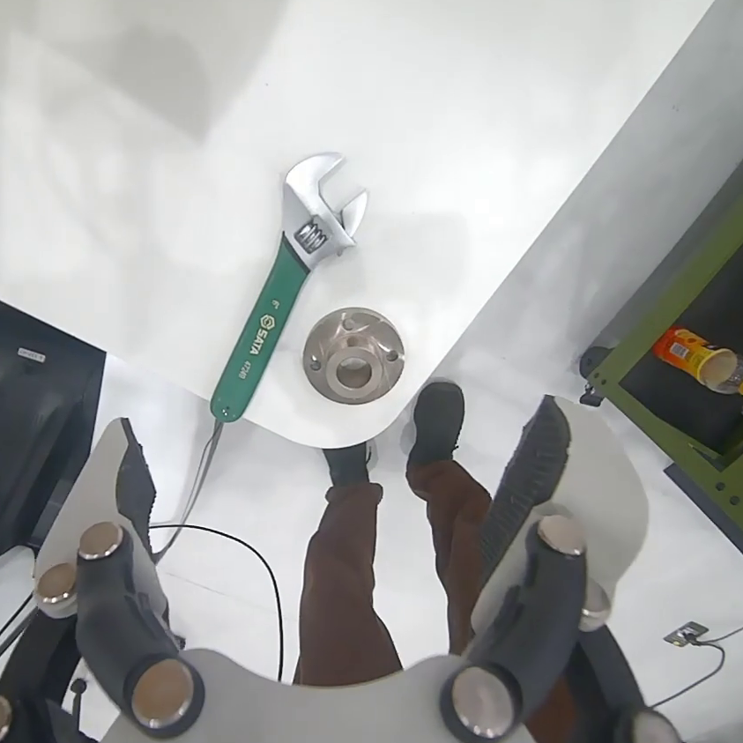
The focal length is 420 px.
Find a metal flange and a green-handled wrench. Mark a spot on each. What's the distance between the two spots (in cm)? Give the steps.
Metal flange: at (354, 352), depth ~ 22.7 cm
Green-handled wrench: at (276, 301), depth ~ 22.0 cm
Gap in the image plane ~ 4.9 cm
Depth gap = 22.7 - 22.0 = 0.7 cm
Straight-line distance = sqrt(gap in the image plane**2 + depth gap**2) = sqrt(4.9**2 + 0.7**2) = 4.9 cm
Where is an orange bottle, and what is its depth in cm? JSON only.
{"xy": [700, 361], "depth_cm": 64.9}
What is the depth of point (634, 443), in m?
0.996
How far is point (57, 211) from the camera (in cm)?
20.8
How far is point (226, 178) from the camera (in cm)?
19.8
